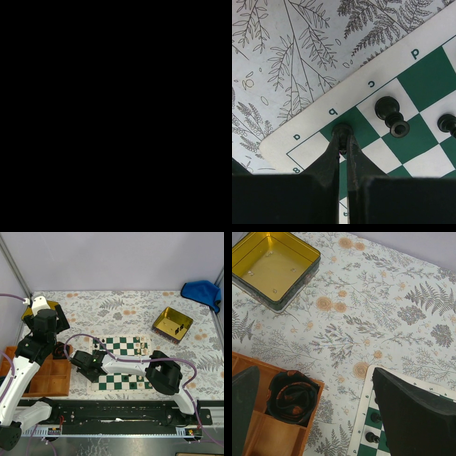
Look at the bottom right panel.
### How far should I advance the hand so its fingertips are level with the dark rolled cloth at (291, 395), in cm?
Around 8.4 centimetres forward.

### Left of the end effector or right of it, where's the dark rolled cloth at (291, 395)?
Easy: left.

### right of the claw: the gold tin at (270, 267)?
no

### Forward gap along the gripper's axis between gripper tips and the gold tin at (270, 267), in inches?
The gold tin at (270, 267) is 15.5 inches ahead.

